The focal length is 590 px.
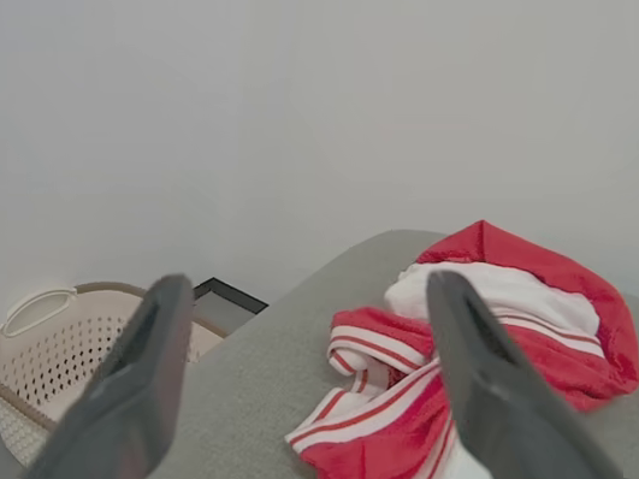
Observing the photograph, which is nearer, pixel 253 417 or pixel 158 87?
pixel 253 417

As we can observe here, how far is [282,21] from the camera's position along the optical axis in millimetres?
818

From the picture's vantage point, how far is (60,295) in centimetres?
79.2

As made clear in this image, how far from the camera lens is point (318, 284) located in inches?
20.36

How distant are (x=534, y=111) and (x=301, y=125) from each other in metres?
0.334

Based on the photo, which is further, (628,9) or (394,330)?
(628,9)

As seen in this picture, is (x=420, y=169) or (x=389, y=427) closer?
(x=389, y=427)

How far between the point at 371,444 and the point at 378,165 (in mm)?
544

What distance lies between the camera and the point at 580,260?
73.0 centimetres

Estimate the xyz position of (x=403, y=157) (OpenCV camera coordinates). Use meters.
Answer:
(0.114, -0.112, 0.801)

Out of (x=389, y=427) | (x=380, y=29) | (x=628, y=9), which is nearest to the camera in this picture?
(x=389, y=427)

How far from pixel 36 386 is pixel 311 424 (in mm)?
565

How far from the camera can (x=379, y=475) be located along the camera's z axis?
0.318 metres

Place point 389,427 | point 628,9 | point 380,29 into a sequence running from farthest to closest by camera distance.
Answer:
point 380,29 → point 628,9 → point 389,427

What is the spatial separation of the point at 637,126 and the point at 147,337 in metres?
0.680

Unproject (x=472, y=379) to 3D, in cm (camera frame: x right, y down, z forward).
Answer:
(2.0, 1.9, 8.1)

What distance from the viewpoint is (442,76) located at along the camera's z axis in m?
0.730

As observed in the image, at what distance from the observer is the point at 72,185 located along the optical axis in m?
0.739

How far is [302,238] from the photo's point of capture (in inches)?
37.33

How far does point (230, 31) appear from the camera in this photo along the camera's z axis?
866 mm

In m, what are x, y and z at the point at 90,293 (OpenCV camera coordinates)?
(-0.319, 0.075, 0.827)

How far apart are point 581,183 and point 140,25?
0.573 m

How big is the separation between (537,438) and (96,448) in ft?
0.171
